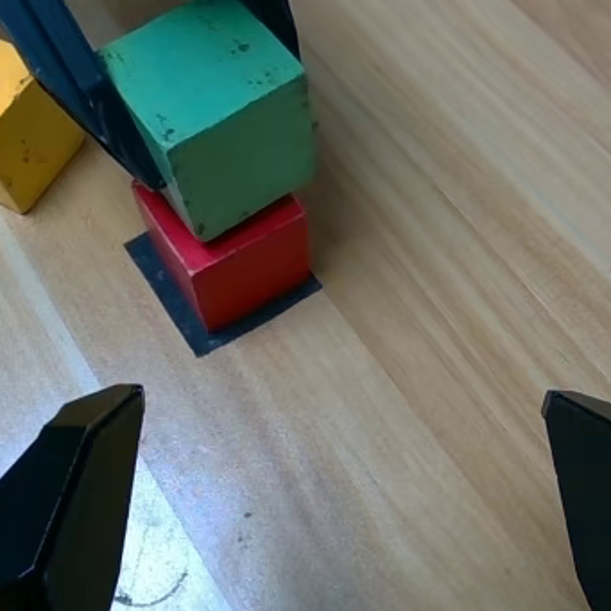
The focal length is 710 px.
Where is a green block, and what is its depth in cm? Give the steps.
Location: (212, 86)
Opposite edges: (173, 12), (271, 201)
Size in pixels = sqrt((271 - 173)**2 + (201 - 12)**2) = 213 px
Physical size ~ 5.5 cm
Distance = focal length * physical size / size in pixels = 710 * 5.5 / 213 = 18.3 cm
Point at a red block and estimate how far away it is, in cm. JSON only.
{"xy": [232, 275], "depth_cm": 21.7}
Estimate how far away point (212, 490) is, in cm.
21.9
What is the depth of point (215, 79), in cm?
17.3
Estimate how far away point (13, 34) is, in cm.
17.0
